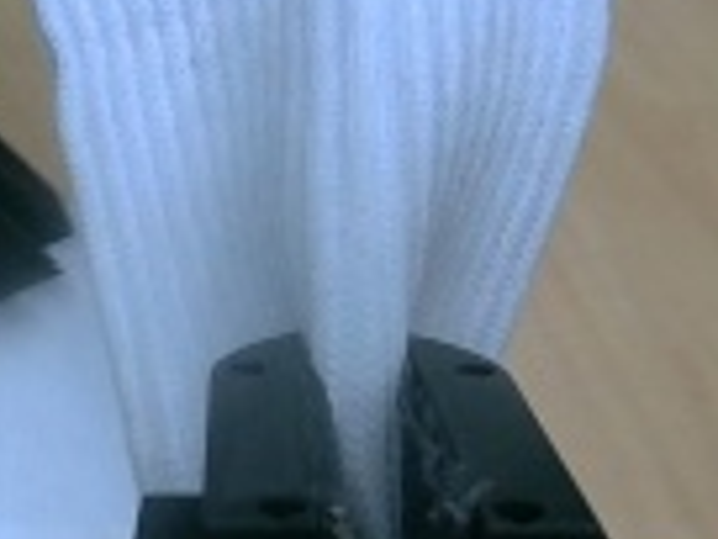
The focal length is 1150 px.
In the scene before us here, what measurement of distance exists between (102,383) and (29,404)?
0.065 ft

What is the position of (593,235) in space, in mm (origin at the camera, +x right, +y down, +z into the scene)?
(71, -10, 369)

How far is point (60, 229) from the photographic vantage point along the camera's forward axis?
298 mm

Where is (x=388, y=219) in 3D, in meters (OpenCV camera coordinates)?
(0.002, -0.004, 0.100)

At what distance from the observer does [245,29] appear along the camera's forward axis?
11.3cm

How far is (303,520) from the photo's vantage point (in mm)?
76

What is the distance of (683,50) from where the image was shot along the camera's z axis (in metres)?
0.433

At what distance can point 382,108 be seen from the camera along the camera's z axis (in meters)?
0.101

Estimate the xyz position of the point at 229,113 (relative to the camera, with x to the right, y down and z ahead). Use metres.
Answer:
(-0.013, -0.015, 0.115)

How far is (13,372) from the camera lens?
0.945ft

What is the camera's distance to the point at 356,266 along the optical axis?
9.9 centimetres

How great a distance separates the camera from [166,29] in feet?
0.378

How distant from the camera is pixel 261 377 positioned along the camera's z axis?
9.6cm
